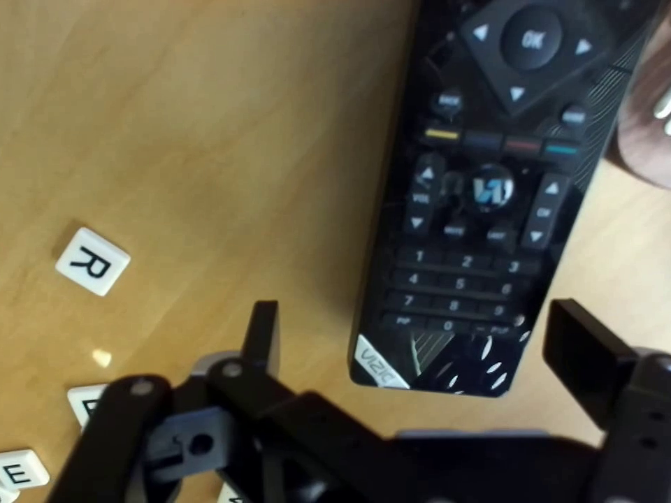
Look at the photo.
Input: Depth estimate for the point at (170, 130), please. Give it in mm. Reply in plain English.
Output: 153 millimetres, roughly.
Input: What's the z-distance of the point at (182, 472) from the camera? Give it in mm. Reply in plain English.
Output: Close to 112 millimetres.
Input: What's the distance from my viewpoint to the point at (654, 261)? Give it in mm. Reply in plain English.
Output: The depth is 181 millimetres.
Input: Check which of the point at (604, 469) and the point at (595, 191) is farther from the camera. Reply in plain English.
Output: I'd go with the point at (595, 191).
Input: how far away is the point at (644, 204) from the camera in this shot
Give it in mm. Reply in plain English.
Output: The camera is 170 millimetres from the point at (644, 204).
Input: Is the point at (176, 253) out past 80 millimetres from the camera?
Output: yep
Input: Distance of the point at (182, 472) relative to the point at (604, 469)? Give it in mm. Reply in plain English.
Output: I'd say 83 millimetres.
